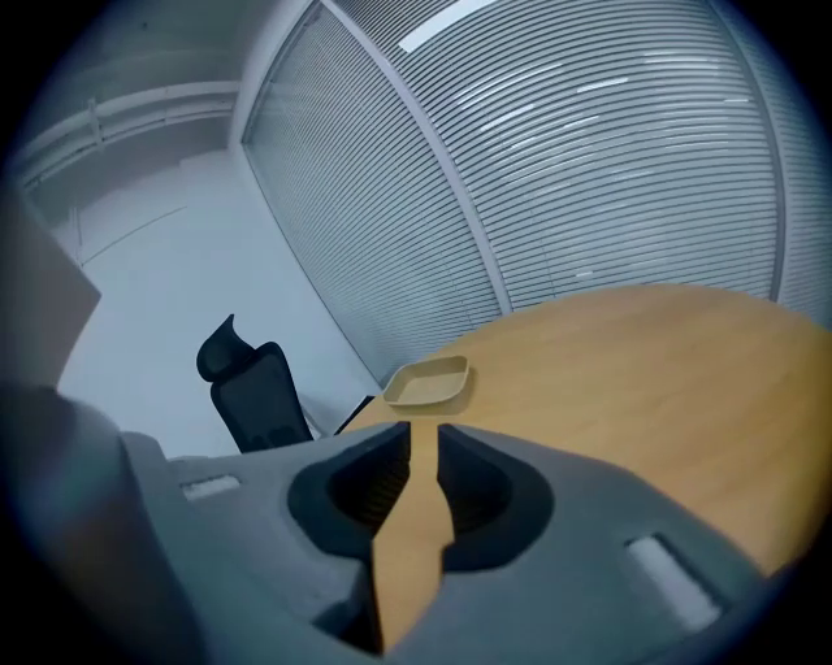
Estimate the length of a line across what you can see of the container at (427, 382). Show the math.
Real span ~ 19.8 cm
Edges: (384, 394), (468, 374)
Span in the image = sqrt((468 - 384)**2 + (394 - 374)**2) = 86 px
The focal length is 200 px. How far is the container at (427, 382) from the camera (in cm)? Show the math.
Distance from the camera = focal length * real span / span in the image = 200 * 19.8 / 86 = 46.0 cm
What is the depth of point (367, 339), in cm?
133.1
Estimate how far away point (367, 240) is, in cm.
87.2
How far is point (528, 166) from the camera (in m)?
0.433
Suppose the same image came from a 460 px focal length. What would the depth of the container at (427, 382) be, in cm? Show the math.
Distance from the camera = focal length * real span / span in the image = 460 * 19.8 / 86 = 105.9 cm
